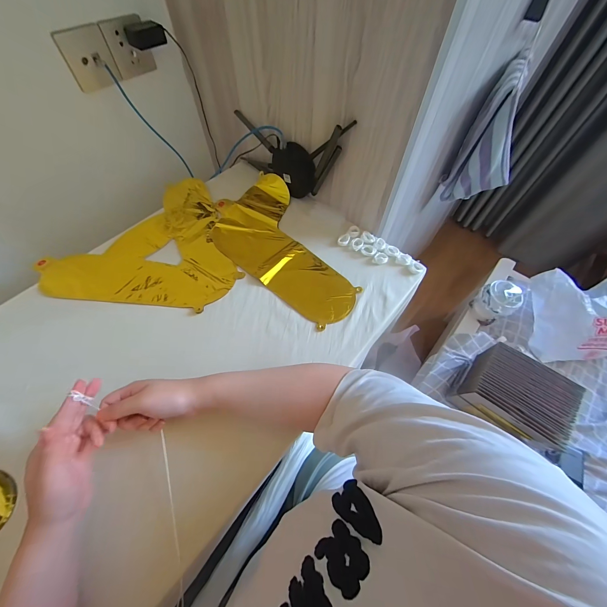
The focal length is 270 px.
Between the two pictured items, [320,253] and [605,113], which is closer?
[320,253]

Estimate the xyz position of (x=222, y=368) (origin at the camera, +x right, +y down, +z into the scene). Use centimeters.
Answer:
(-13.9, 11.1, 46.1)

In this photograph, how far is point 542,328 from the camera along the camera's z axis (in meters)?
0.805

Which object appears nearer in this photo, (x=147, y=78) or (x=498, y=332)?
(x=147, y=78)

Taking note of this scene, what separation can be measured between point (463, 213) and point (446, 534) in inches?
73.55

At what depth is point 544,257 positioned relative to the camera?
1.439 metres

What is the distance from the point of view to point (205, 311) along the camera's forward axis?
1.658 feet

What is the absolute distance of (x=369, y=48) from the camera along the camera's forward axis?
383 millimetres

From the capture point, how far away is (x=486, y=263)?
5.062ft

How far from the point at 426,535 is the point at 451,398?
713 millimetres

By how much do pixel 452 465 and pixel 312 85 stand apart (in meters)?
0.584

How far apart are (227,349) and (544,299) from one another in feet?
2.942

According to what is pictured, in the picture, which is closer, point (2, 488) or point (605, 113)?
point (2, 488)

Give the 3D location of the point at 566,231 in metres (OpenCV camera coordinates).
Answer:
(1.285, -0.351, 1.319)

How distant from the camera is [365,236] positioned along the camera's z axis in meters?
0.598

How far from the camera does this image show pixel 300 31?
16.94 inches

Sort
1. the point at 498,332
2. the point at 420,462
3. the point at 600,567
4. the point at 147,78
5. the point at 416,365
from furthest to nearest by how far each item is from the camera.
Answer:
the point at 416,365 → the point at 498,332 → the point at 147,78 → the point at 420,462 → the point at 600,567

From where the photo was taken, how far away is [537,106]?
1.157m

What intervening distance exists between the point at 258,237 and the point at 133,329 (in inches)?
11.86

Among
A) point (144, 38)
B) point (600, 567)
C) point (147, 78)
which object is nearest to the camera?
point (600, 567)

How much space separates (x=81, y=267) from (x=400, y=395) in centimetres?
64.1

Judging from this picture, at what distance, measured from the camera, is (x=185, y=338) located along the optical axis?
1.587 ft

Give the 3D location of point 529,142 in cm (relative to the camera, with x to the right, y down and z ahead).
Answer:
(104.5, -74.6, 125.0)
